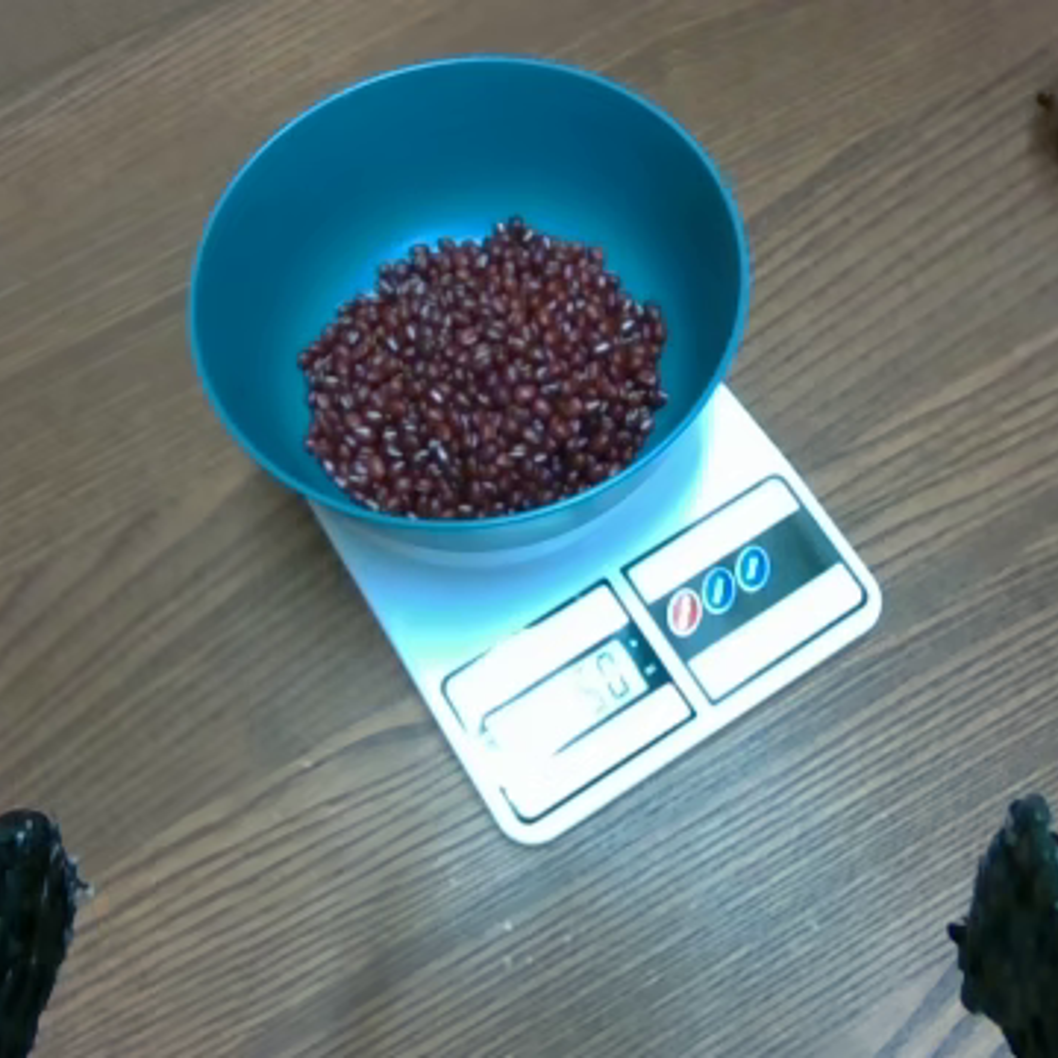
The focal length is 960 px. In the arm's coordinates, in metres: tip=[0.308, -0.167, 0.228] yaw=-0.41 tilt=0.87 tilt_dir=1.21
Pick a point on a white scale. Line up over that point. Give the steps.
White scale: at (627, 662)
Going straight down, the gripper lands at: (572, 927)
Gap right in the image ≈ 0.020 m
Gap up in the image ≈ 0.083 m
Image right, in the arm's axes = (cos(yaw), sin(yaw)) = (cos(-0.41), sin(-0.41)) = (0.917, -0.399)
Image up, in the arm's axes = (-sin(yaw), cos(yaw)) = (0.399, 0.917)
Move = gap right × image right + gap up × image up = 0.020 × (0.917, -0.399) + 0.083 × (0.399, 0.917) = (0.051, 0.068) m
Target = tip + move = (0.308, -0.167) + (0.051, 0.068) = (0.359, -0.099) m
Distance to move = √(0.051² + 0.068²) = 0.085 m
Lined up already (within 0.02 m)? 0.085 ≥ 0.02, so no
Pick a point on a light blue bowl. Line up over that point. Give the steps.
Light blue bowl: at (371, 192)
Going straight down, the gripper lands at: (572, 927)
Gap right in the image ≈ -0.068 m
Gap up in the image ≈ 0.240 m
Image right, in the arm's axes = (cos(yaw), sin(yaw)) = (cos(-0.41), sin(-0.41)) = (0.917, -0.399)
Image up, in the arm's axes = (-sin(yaw), cos(yaw)) = (0.399, 0.917)
Move = gap right × image right + gap up × image up = -0.068 × (0.917, -0.399) + 0.240 × (0.399, 0.917) = (0.033, 0.247) m
Target = tip + move = (0.308, -0.167) + (0.033, 0.247) = (0.341, 0.080) m
Distance to move = √(0.033² + 0.247²) = 0.249 m
Lined up already (within 0.02 m)? 0.249 ≥ 0.02, so no
